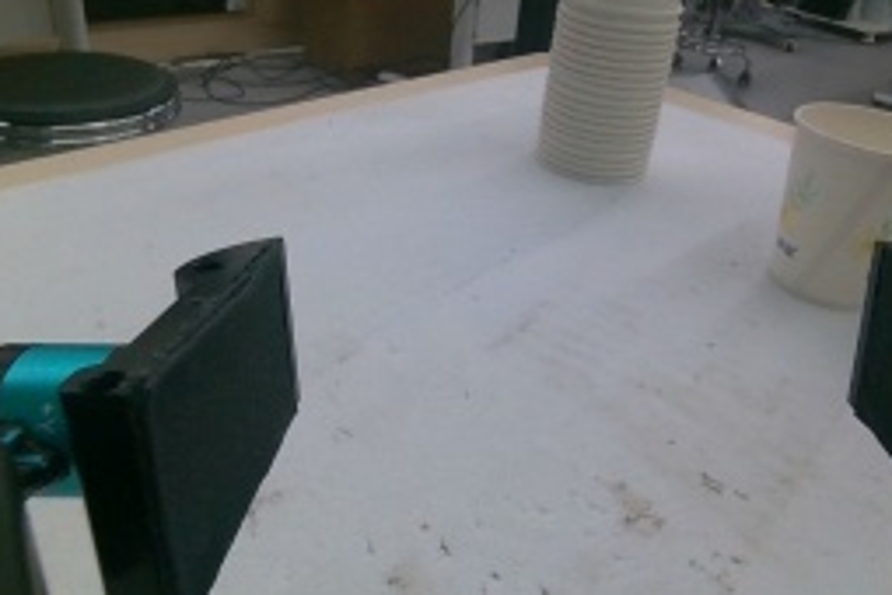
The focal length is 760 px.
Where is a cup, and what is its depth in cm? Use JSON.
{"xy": [862, 204], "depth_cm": 33.1}
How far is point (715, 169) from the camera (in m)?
0.507
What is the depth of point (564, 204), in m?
0.427
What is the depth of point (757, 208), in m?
0.460
